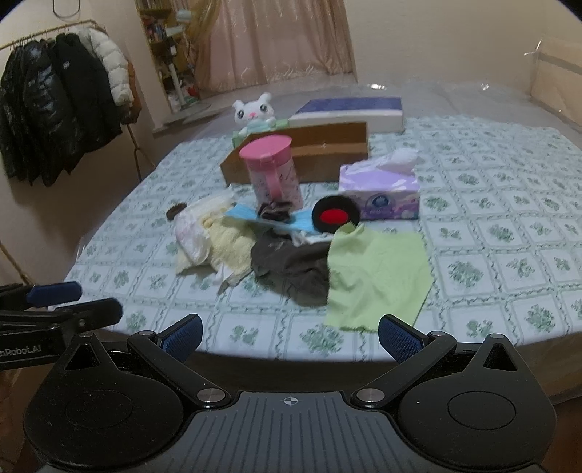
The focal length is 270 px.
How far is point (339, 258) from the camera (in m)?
0.381
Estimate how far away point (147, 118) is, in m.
1.647
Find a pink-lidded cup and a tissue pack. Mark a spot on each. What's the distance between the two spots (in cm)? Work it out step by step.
Pink-lidded cup: at (267, 158), depth ≈ 42.2 cm
Tissue pack: at (385, 194), depth ≈ 41.2 cm
Difference in the image plane ≈ 19.7 cm
Depth difference = 42.2 − 41.2 = 1.0 cm
Distance = √(difference in the image plane² + depth difference²) = √(19.7² + 1.0²) = 19.7 cm
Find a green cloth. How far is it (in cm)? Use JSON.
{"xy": [378, 273], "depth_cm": 36.4}
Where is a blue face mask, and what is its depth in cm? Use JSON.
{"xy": [300, 215], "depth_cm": 47.2}
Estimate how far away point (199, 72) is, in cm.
201.7
